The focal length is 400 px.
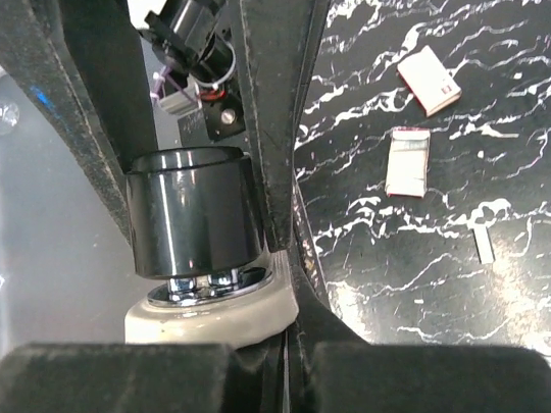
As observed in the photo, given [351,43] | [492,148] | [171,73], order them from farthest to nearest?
1. [171,73]
2. [351,43]
3. [492,148]

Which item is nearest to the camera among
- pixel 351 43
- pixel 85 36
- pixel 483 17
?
pixel 85 36

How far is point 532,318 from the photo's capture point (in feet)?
1.169

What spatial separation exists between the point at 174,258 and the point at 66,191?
2.026ft

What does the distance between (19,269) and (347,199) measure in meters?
0.520

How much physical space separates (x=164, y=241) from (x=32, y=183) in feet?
2.242

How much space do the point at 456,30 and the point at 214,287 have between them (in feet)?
1.529

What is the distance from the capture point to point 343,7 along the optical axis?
0.499 meters

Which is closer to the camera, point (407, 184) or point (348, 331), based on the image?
point (348, 331)

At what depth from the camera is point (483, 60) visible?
1.385ft

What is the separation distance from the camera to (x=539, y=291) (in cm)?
35.9

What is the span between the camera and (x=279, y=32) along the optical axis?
71mm

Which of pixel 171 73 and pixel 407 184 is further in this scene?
pixel 171 73

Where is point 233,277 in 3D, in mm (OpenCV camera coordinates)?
(-9, 15, 86)

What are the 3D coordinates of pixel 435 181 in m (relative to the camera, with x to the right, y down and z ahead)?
(0.168, -0.027, 0.415)

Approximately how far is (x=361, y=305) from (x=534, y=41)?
32.8 cm

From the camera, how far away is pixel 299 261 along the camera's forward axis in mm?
454

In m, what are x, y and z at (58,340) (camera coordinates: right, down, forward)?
(-0.308, 0.190, 0.570)

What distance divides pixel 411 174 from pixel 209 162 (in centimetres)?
37.5

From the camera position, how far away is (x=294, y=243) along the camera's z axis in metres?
0.462

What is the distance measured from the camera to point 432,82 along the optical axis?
42.7 cm

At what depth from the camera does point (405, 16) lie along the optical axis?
466 millimetres

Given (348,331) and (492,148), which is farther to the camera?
(492,148)
